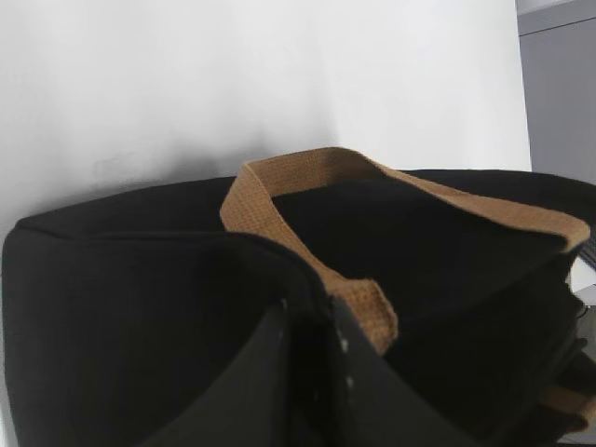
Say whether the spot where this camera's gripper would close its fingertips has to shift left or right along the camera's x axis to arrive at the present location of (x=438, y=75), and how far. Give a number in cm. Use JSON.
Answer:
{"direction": "right", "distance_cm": 15.1}

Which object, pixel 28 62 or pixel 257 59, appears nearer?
pixel 28 62

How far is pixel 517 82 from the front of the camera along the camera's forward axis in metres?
0.659

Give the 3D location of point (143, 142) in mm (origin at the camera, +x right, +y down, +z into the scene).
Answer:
(-89, -38, 267)

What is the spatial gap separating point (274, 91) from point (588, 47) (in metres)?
0.649

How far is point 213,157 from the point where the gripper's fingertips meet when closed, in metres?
0.199

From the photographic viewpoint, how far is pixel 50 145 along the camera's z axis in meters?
0.232

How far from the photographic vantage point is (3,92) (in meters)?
0.217

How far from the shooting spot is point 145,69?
268mm

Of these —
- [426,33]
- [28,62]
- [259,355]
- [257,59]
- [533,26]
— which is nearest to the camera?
[259,355]

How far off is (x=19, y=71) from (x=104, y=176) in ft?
0.208

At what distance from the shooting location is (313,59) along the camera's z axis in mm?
369

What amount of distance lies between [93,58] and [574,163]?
2.695 ft

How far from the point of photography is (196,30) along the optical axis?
0.293 meters

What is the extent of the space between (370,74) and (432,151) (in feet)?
0.410

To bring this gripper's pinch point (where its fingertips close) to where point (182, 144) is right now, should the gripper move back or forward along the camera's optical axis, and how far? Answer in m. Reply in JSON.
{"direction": "forward", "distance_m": 0.164}

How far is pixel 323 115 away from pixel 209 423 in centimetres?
32.8

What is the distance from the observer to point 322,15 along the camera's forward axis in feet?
1.238

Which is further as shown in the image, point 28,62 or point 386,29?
point 386,29

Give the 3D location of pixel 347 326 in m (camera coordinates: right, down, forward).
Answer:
(0.010, 0.024, 0.093)

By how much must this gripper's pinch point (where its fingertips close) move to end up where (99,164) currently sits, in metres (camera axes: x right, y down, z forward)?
(-0.110, -0.055, 0.129)

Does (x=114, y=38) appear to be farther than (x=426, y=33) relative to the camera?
No

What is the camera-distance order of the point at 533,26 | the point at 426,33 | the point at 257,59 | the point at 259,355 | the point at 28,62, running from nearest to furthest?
the point at 259,355, the point at 28,62, the point at 257,59, the point at 426,33, the point at 533,26

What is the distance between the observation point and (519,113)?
0.663 m

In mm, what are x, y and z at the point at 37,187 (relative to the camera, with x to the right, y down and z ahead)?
(-128, -10, 228)

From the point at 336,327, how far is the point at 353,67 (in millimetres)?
346

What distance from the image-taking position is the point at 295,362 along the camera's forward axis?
0.102m
